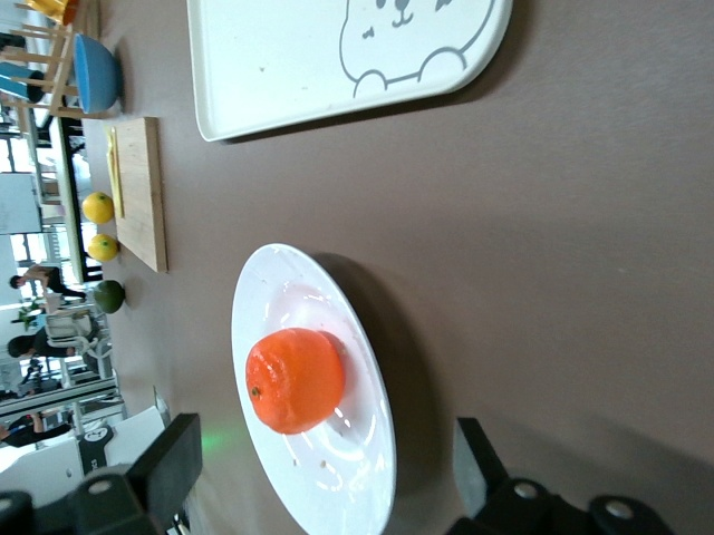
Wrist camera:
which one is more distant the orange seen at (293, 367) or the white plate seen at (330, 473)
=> The white plate.
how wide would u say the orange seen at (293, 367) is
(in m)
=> 0.067 m.
